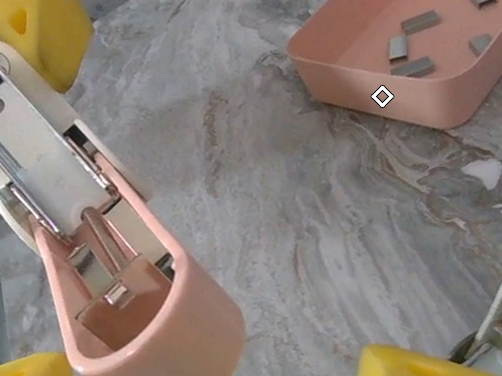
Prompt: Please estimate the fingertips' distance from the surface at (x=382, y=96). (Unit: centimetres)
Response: 25.8 centimeters

